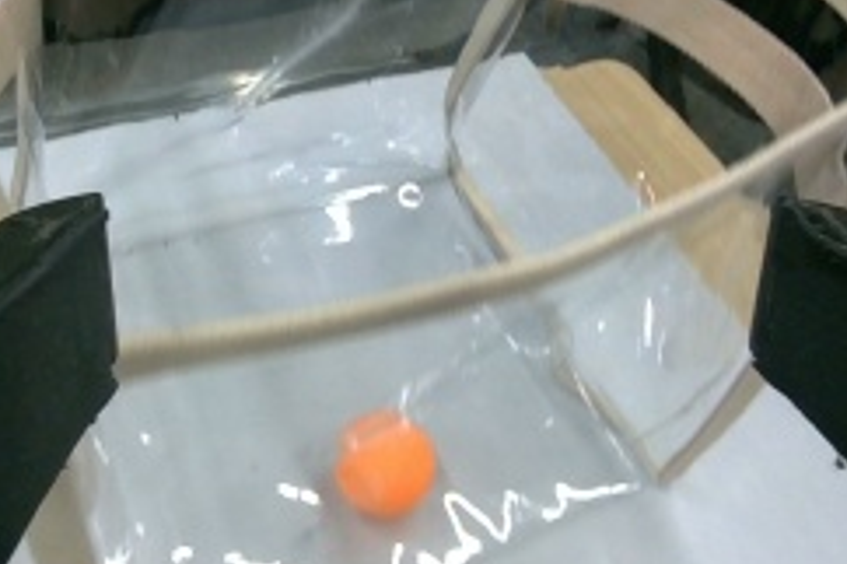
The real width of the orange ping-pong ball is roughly 41 millimeters.
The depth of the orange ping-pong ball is 309 millimeters.
